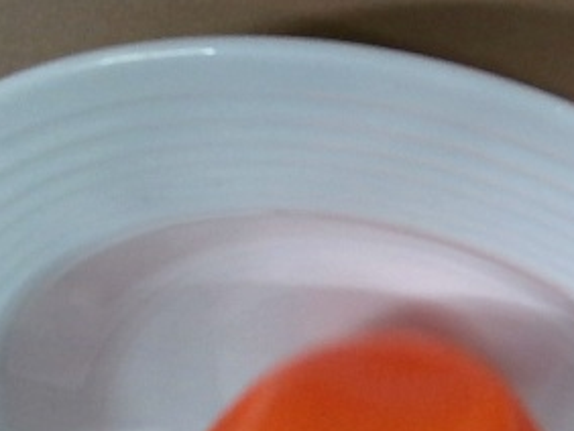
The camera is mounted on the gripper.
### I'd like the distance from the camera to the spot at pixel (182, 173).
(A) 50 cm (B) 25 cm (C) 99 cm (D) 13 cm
D

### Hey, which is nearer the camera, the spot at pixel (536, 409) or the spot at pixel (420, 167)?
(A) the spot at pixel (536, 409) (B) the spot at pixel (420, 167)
B

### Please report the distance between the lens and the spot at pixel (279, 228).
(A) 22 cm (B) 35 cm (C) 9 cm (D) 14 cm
D

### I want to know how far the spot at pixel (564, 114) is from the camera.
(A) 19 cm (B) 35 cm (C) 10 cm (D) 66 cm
C

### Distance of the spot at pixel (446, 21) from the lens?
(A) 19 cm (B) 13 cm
B

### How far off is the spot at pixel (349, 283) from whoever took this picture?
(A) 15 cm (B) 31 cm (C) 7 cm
A

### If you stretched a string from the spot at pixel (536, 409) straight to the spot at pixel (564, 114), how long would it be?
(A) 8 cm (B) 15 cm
A

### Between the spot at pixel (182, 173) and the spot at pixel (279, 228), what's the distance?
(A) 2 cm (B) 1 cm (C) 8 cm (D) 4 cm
A

